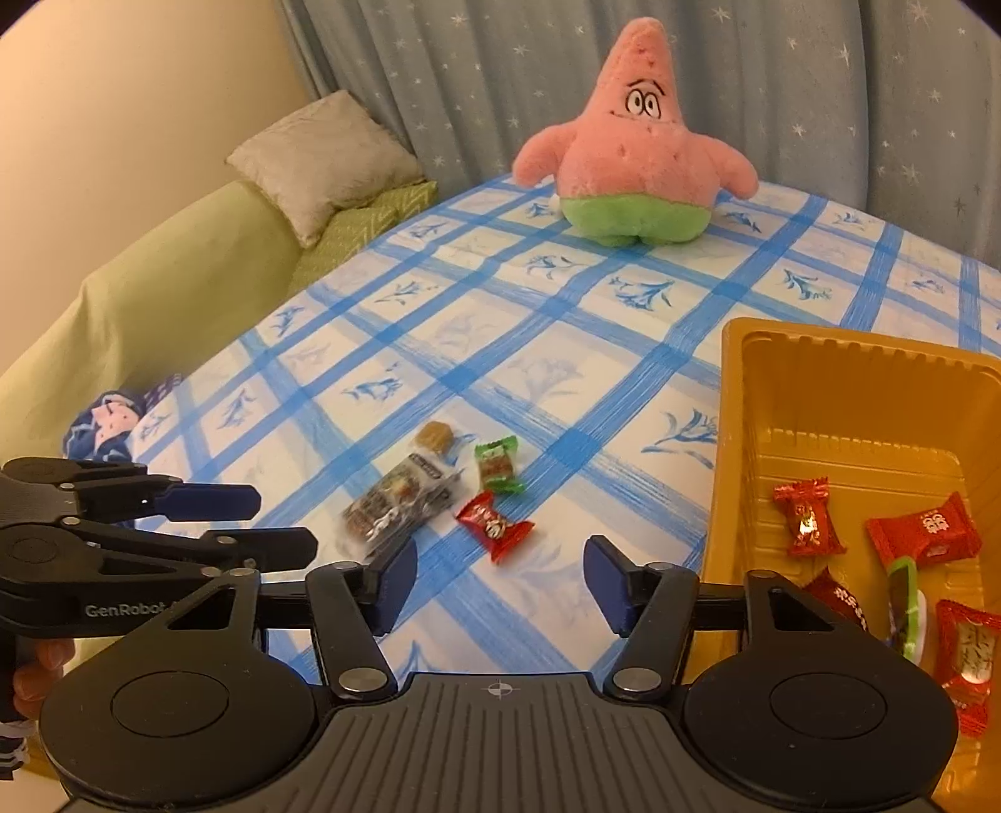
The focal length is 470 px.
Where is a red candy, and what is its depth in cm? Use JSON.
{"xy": [498, 535], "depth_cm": 25.3}
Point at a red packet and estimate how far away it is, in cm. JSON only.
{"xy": [804, 501], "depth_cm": 20.9}
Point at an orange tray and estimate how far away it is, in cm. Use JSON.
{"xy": [894, 419], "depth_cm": 21.6}
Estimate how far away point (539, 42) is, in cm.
65.3
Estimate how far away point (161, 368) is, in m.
1.07
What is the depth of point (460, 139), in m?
1.07
